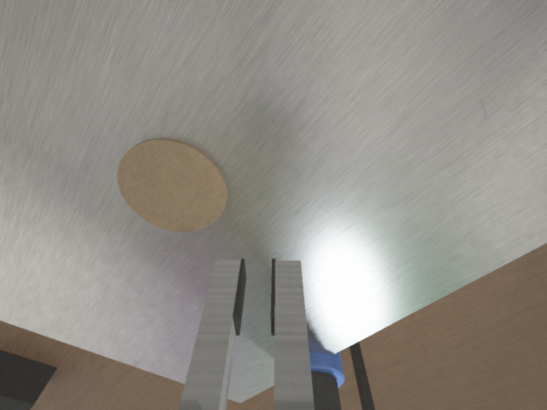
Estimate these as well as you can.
the coaster at (172, 184) offset from the jaw tips along pointing direction:
4 in
tool tip to the spot at pixel (313, 240) along axis:
4 in
left/right shift for the coaster at (172, 184):
3 in to the left
fingertip plane to the spot at pixel (181, 332):
4 in
end effector lateral offset to the spot at pixel (181, 332):
5 in to the left
required lateral move for the spot at pixel (313, 240):
right
